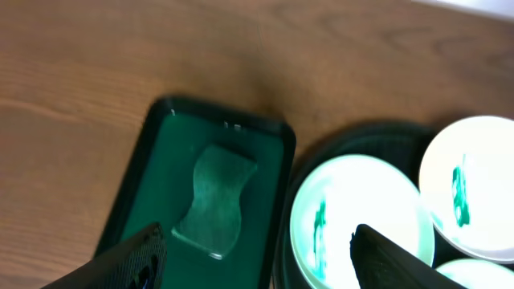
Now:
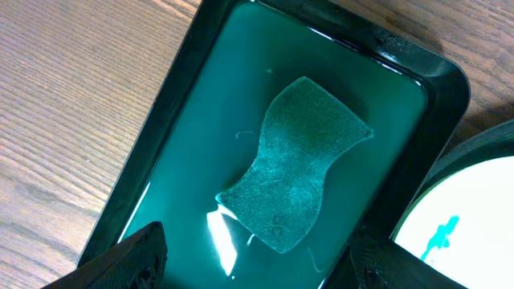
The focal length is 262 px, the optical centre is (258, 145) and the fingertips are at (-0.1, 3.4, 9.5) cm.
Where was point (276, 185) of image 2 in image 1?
[209, 211]
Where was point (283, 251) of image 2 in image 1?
[224, 253]
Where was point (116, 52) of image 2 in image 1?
[87, 160]
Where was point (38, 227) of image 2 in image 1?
out of view
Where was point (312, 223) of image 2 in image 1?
[238, 230]
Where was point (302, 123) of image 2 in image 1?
[216, 170]
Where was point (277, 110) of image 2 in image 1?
[200, 166]
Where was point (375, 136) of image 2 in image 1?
[259, 168]
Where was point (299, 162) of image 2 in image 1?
[219, 194]
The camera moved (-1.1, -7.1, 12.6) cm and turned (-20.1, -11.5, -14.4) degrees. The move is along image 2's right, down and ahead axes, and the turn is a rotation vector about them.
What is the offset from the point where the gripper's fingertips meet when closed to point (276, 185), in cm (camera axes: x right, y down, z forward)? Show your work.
Match in image 1: (209, 211)
Lens distortion: small
With the camera's turn undone = (209, 211) rotated by (20.1, 11.5, 14.4) degrees = (260, 111)
Shift in y = 111 - 185 = -74 px
Pixels from centre = 111 - 145 = -34 px
Depth = (focal length · move down - pixels from centre · move ahead) / shift = (262 · (-7.1) - (-34) · 12.6) / (-74) = (-1860.2 - (-428.4)) / (-74) = -1431.8 / (-74) = 19.3 cm
Right of the camera = (x - centre x) · depth / focal length = (276 - 258) · 19.3 / 262 = 1.3 cm
Down from the camera = (y - centre y) · depth / focal length = (185 - 145) · 19.3 / 262 = 2.9 cm
From the fingertips = (right, down, depth) - fingertips = (1.3, 2.9, 19.3) - (-0.1, 3.4, 9.5) = (1.4, -0.5, 9.8) cm
Would closing now pinch that exact spot? no
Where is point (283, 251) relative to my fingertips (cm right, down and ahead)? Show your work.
Match in image 1: (224, 253)
Lens distortion: small
With the camera's turn undone = (224, 253) rotated by (20.1, 11.5, 14.4) degrees = (265, 151)
Shift in y = 151 - 251 = -100 px
Pixels from centre = 151 - 145 = 6 px
Depth = (focal length · move down - pixels from centre · move ahead) / shift = (262 · (-7.1) - 6 · 12.6) / (-100) = (-1860.2 - 75.6) / (-100) = -1935.8 / (-100) = 19.4 cm
Right of the camera = (x - centre x) · depth / focal length = (283 - 258) · 19.4 / 262 = 1.9 cm
Down from the camera = (y - centre y) · depth / focal length = (251 - 145) · 19.4 / 262 = 7.8 cm
From the fingertips = (right, down, depth) - fingertips = (1.9, 7.8, 19.4) - (-0.1, 3.4, 9.5) = (2.0, 4.4, 9.9) cm
Would closing now pinch that exact spot? no
